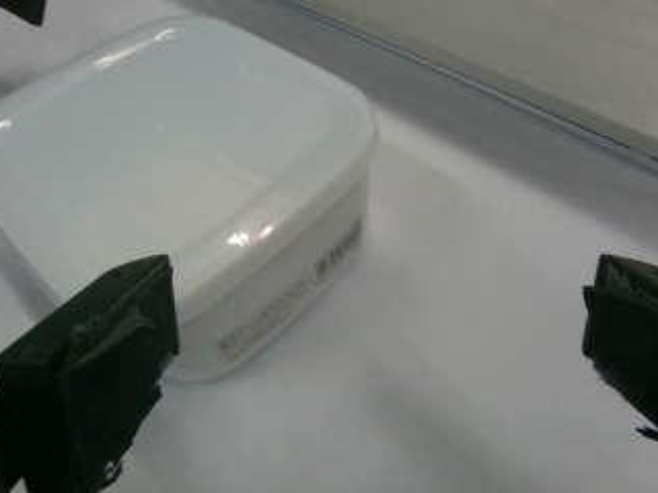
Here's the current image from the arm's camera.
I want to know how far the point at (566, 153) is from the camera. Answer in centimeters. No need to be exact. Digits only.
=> 21
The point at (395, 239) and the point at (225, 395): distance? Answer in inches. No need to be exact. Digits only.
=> 4
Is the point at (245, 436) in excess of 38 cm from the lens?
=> nope
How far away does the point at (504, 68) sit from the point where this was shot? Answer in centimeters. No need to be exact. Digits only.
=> 23
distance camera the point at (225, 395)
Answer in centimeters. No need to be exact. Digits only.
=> 16
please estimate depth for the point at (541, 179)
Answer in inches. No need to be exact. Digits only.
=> 8
